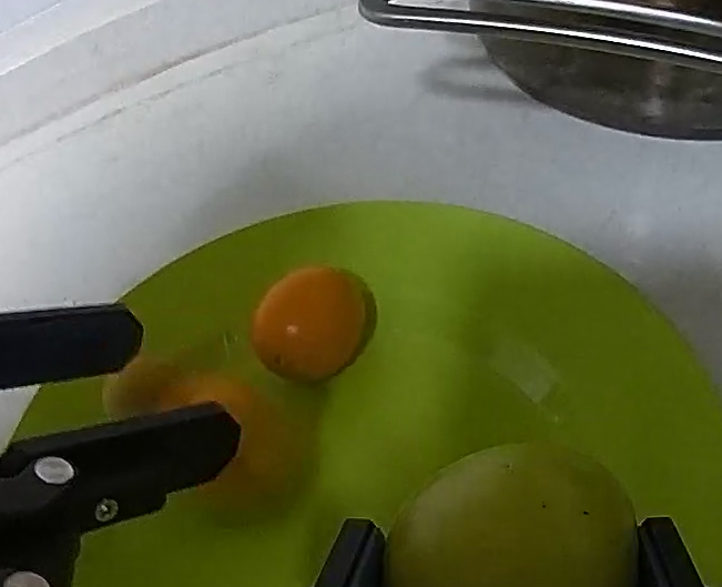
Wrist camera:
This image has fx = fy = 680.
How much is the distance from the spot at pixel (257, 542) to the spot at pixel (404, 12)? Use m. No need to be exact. ~0.17 m
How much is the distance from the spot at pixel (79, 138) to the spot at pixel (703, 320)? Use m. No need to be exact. ~0.33 m
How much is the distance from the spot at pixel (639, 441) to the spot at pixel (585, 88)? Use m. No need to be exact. ~0.15 m
